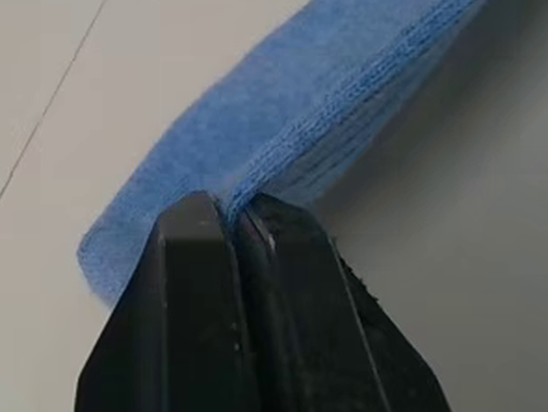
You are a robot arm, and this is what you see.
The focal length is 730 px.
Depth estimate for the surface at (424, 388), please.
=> About 0.07 m.
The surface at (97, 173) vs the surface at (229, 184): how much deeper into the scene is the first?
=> About 0.08 m.
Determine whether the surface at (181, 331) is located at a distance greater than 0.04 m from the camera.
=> Yes.
